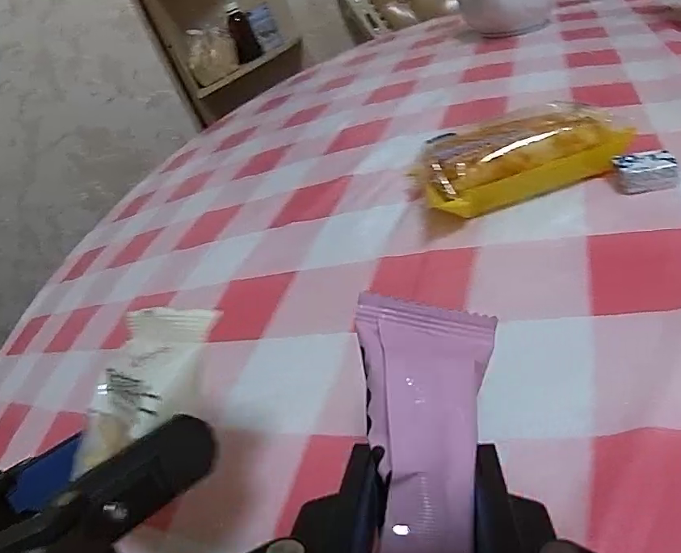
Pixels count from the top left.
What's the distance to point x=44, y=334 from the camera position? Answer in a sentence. That's 42.6 cm.
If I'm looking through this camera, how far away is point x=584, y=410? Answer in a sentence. I'd say 14.8 cm.
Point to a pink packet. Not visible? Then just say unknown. x=426, y=445
